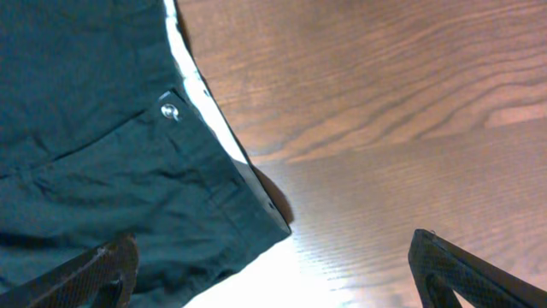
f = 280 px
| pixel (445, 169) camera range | 31 cm |
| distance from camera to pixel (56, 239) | 34 cm |
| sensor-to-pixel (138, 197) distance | 33 cm |
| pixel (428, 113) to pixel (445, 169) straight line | 7 cm |
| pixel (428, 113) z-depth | 30 cm |
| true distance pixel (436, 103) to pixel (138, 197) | 36 cm |
